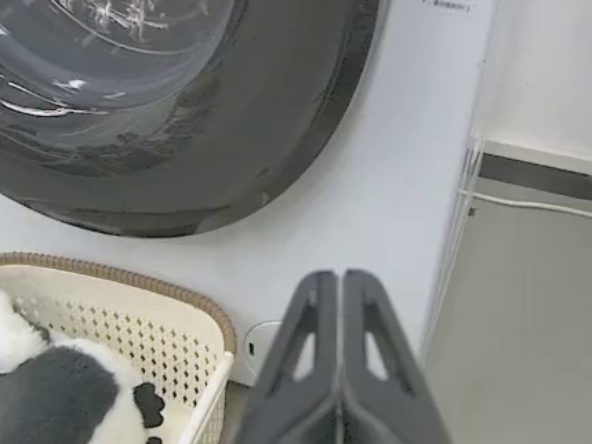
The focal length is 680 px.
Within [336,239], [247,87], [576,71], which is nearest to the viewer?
[247,87]

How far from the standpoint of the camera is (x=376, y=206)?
0.503 meters

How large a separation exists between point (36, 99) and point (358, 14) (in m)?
0.300

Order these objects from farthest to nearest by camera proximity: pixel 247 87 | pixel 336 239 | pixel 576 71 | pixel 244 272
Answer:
pixel 576 71 → pixel 244 272 → pixel 336 239 → pixel 247 87

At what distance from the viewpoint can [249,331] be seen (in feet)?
2.080

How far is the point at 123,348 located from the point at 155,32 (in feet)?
1.053

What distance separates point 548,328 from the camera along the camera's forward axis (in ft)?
2.663

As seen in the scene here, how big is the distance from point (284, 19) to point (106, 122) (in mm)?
194

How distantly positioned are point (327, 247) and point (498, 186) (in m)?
0.576

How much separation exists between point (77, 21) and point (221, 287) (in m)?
0.251

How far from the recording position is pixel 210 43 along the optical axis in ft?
1.543

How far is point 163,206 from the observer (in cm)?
51.5

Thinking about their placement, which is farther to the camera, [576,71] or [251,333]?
[576,71]

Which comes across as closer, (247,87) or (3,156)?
(247,87)

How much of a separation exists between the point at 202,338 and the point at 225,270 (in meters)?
0.076

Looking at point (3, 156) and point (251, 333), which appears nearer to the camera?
point (3, 156)

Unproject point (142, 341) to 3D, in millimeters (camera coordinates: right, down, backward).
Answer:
(-151, 117, -672)

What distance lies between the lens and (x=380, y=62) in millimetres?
438

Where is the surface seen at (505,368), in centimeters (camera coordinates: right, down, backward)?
(24.1, 16.7, -76.1)

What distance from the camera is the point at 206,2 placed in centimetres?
49.4

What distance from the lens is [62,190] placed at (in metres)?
0.547

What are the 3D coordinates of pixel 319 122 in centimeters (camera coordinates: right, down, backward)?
(1.5, -6.2, -42.2)

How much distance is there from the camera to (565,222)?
3.214ft
